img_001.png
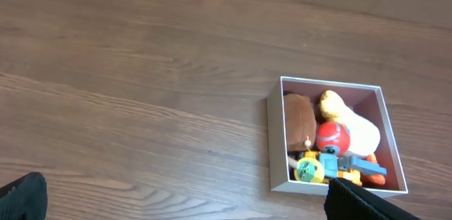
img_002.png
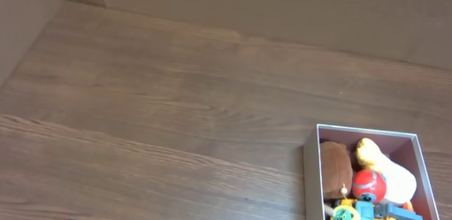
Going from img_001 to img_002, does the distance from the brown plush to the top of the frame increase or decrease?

increase

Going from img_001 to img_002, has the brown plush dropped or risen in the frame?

dropped

